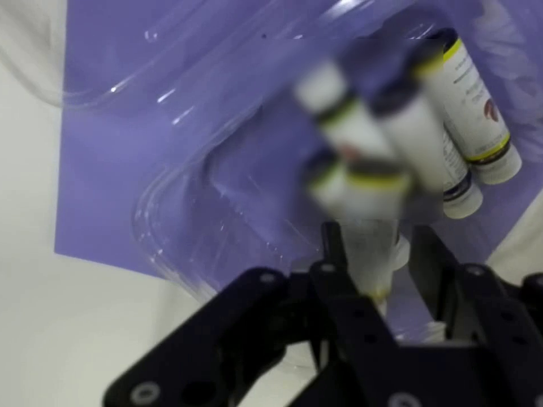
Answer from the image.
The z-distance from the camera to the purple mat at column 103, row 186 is 24.6 cm.
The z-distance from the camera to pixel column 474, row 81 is 17.5 cm.
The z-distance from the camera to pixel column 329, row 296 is 10.7 cm.
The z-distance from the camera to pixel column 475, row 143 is 18.8 cm.
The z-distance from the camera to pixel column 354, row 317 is 9.5 cm.
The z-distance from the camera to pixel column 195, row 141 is 22.4 cm.
